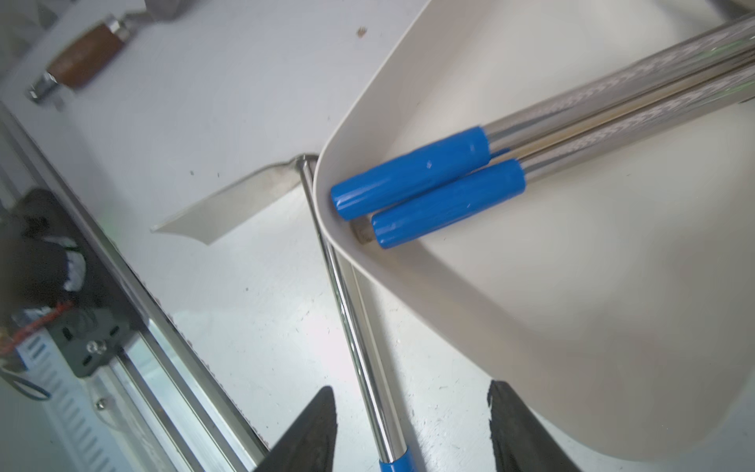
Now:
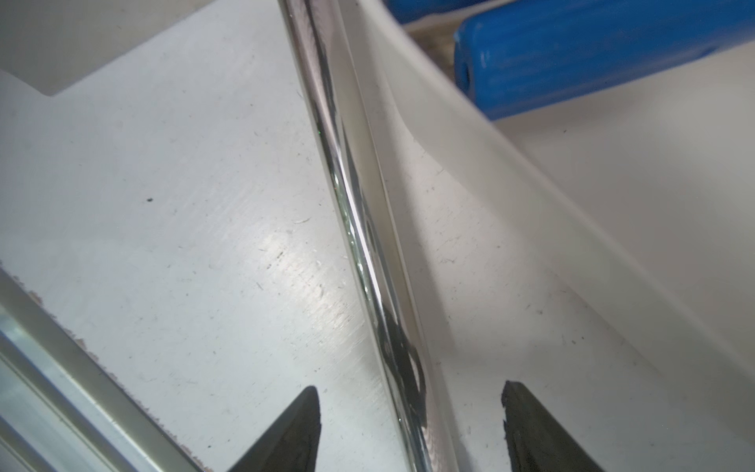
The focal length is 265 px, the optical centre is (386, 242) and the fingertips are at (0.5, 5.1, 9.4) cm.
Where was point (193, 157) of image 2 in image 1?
[268, 267]
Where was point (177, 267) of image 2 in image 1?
[257, 322]
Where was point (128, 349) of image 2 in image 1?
[230, 369]
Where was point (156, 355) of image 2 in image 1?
[243, 372]
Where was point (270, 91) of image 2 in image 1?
[304, 232]
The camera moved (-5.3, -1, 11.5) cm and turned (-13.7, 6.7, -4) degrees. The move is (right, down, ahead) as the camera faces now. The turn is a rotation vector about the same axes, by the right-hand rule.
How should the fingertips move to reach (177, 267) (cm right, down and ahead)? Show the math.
Match in image 1: (257, 322)
Lens distortion: small
Without the rotation = (257, 322) rotated by (13.7, -6.7, 4) degrees = (219, 249)
Disparity in x = 219 - 177 = 42 px
Pixels from centre = 219 - 386 = -167 px
Depth = (focal length × move right - pixels from centre × move ahead) / disparity = (265 × (-5.3) - (-167) × 11.5) / 42 = (-1404.5 - (-1920.5)) / 42 = 516 / 42 = 12.3 cm
Right of the camera = (x - centre x) × depth / focal length = (177 - 386) × 12.3 / 265 = -9.7 cm
Down from the camera = (y - centre y) × depth / focal length = (267 - 242) × 12.3 / 265 = 1.2 cm
From the fingertips = (right, down, depth) - fingertips = (-9.7, 1.2, 12.3) - (0.5, 5.1, 9.4) = (-10.2, -3.9, 2.9) cm
Between the fingers? no
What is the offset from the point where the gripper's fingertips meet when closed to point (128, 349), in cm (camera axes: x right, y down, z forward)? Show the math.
Match in image 1: (230, 369)
Lens distortion: small
Without the rotation = (230, 369) rotated by (13.7, -6.7, 4) degrees = (193, 293)
Disparity in x = 193 - 128 = 65 px
Pixels from centre = 193 - 386 = -193 px
Depth = (focal length × move right - pixels from centre × move ahead) / disparity = (265 × (-5.3) - (-193) × 11.5) / 65 = (-1404.5 - (-2219.5)) / 65 = 815 / 65 = 12.5 cm
Right of the camera ≈ -12.3 cm
Down from the camera ≈ 4.7 cm
From the fingertips = (right, down, depth) - fingertips = (-12.3, 4.7, 12.5) - (0.5, 5.1, 9.4) = (-12.8, -0.4, 3.1) cm
Between the fingers? no
